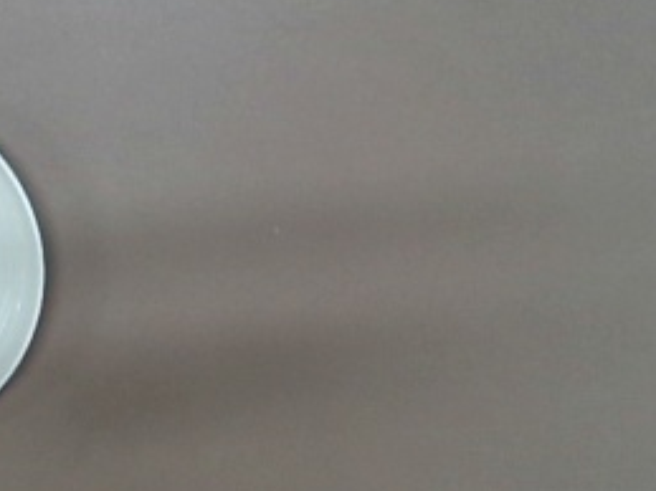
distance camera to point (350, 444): 58.2 cm
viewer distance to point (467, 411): 59.2 cm
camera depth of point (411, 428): 58.8 cm
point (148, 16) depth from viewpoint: 51.8 cm
